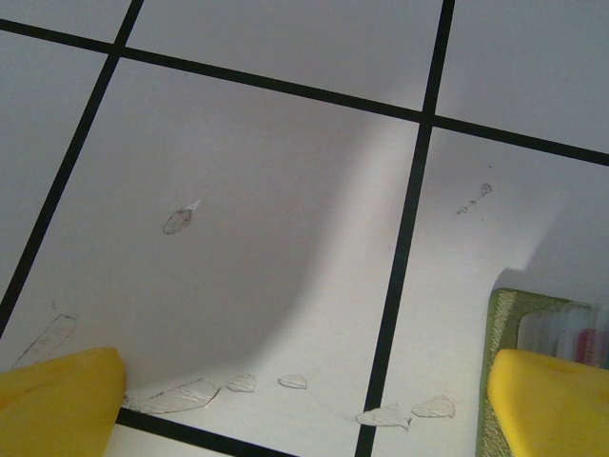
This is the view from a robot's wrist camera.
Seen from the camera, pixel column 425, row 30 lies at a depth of 120 mm.
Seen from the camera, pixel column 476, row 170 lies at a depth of 109 mm.
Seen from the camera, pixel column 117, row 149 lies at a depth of 111 mm.
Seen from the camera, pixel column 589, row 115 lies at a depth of 113 mm.
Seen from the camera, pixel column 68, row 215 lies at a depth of 106 mm.
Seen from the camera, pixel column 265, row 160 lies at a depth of 110 mm.
